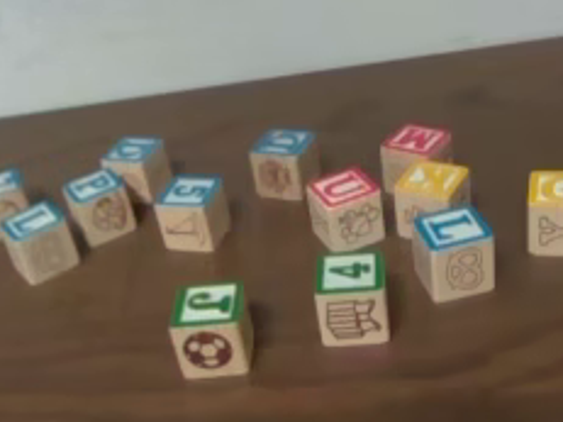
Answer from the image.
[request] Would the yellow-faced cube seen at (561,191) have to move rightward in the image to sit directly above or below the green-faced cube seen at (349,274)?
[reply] no
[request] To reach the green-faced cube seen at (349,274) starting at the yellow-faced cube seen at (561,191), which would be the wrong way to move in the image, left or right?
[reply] right
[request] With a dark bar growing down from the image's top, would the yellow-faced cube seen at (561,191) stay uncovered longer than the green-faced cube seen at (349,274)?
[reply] no
